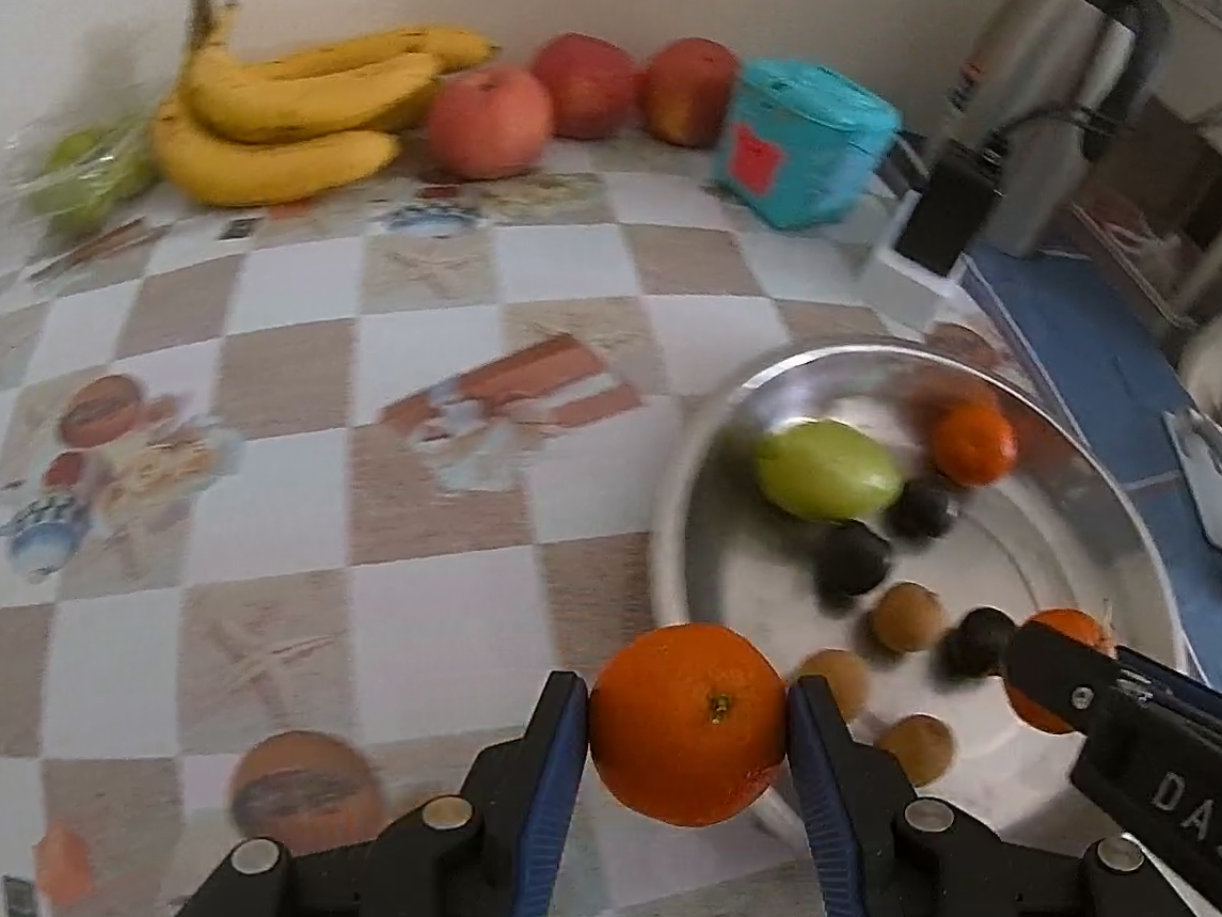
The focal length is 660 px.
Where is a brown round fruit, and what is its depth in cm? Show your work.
Pixel: (908, 620)
Opposite edges: (882, 645), (933, 593)
Apparent size = √((933 − 882)² + (645 − 593)²) = 73 px
Physical size ≈ 2.6 cm
Depth = focal length × physical size ÷ apparent size = 660 × 2.6 ÷ 73 = 23.5 cm
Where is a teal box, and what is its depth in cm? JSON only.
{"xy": [802, 143], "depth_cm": 31.1}
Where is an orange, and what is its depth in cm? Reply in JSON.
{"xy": [688, 707], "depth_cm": 11.3}
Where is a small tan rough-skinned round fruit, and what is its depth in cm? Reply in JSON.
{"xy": [920, 741], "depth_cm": 19.2}
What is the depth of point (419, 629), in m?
0.200
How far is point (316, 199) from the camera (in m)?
0.300
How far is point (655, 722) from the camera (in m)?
0.113
